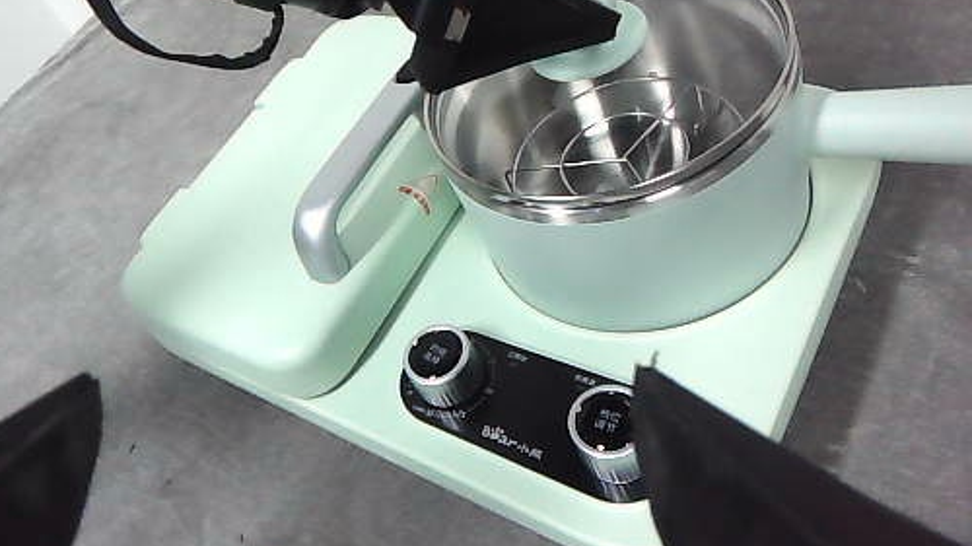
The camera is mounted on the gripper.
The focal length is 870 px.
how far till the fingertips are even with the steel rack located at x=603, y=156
It's 29.1 cm.

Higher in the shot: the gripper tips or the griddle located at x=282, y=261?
The griddle located at x=282, y=261 is higher in the shot.

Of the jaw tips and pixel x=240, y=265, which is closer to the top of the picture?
Pixel x=240, y=265 is nearer the top of the picture than the jaw tips.

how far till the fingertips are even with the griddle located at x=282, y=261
It's 31.5 cm.

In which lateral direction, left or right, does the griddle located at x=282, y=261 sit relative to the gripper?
Left, no doubt.

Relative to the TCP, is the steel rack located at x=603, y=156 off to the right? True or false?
True.

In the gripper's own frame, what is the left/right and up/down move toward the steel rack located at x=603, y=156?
Shift 11.3 cm to the right and 6.5 cm down.

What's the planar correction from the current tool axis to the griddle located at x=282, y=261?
To line the gripper up with the griddle located at x=282, y=261 in its own frame, it should move 4.4 cm to the left and 13.1 cm down.

